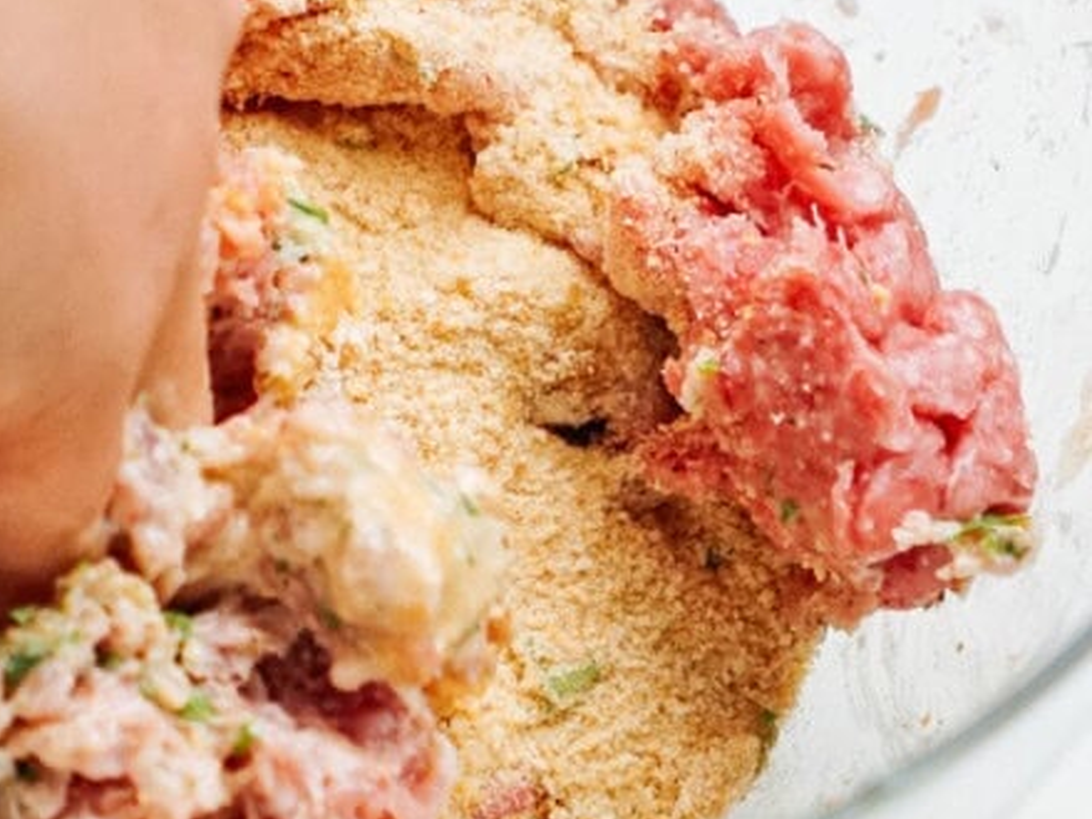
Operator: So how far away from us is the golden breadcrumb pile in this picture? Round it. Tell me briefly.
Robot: 47 centimetres.
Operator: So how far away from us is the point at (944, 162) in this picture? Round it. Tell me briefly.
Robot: 49 centimetres.
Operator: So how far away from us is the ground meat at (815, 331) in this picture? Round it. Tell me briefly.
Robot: 45 centimetres.
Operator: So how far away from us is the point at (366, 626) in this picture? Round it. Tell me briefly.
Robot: 41 centimetres.
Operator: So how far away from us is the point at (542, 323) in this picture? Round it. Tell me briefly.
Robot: 47 centimetres.
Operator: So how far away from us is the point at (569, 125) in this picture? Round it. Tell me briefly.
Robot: 48 centimetres.
